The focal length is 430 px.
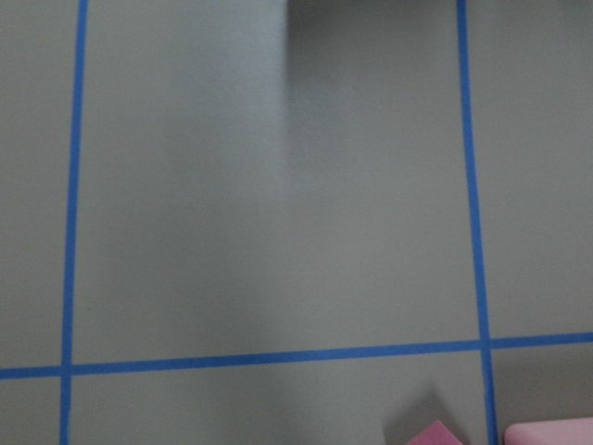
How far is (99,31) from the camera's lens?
42.5cm

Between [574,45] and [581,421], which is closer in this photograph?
[581,421]

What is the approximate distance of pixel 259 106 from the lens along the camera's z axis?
16.72 inches

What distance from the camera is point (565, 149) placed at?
0.433 metres

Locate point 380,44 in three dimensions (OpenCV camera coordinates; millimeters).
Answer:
(85, -179, 434)

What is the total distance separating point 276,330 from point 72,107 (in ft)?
0.971

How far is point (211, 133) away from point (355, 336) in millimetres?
243

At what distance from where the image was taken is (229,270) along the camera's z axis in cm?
41.2

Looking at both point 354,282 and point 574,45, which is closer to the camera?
point 354,282

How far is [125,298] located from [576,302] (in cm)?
44.0

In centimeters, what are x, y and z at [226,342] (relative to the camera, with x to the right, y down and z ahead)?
(-6.7, 11.6, 40.6)

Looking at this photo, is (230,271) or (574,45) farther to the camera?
(574,45)

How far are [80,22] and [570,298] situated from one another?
559 mm

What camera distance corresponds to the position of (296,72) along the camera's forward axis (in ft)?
1.406

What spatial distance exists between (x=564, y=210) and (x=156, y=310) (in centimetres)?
41.4

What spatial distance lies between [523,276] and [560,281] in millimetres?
38

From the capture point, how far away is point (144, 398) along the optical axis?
1.311ft

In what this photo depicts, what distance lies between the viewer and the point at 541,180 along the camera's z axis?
430mm

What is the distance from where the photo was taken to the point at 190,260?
1.352 feet

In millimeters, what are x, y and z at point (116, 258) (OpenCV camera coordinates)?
(-173, 36, 411)

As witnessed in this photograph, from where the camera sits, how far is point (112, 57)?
0.425 metres
